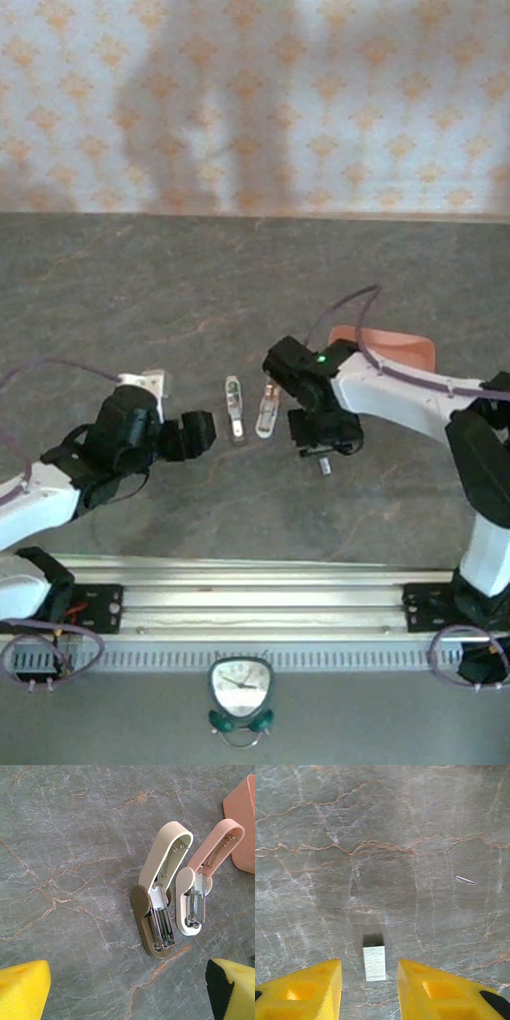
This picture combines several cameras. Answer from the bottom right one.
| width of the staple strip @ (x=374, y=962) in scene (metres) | 0.012 |
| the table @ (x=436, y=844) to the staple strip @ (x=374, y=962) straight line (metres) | 0.075 |
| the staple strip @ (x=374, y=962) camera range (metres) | 0.124 |
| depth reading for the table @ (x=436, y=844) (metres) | 0.100 |
